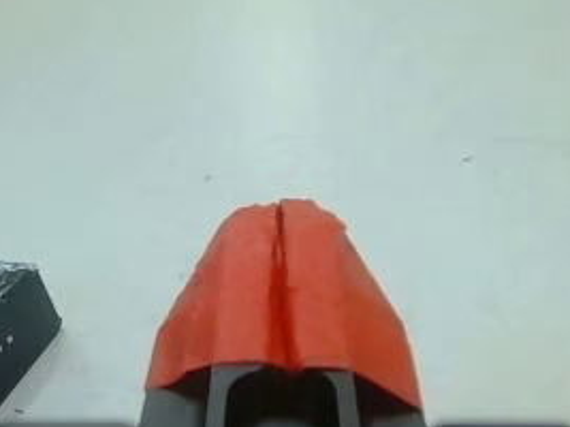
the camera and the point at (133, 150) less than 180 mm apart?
nope
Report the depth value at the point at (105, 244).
246 mm
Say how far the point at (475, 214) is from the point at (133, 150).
168 mm
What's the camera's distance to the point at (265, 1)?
492 mm
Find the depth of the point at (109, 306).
214 mm
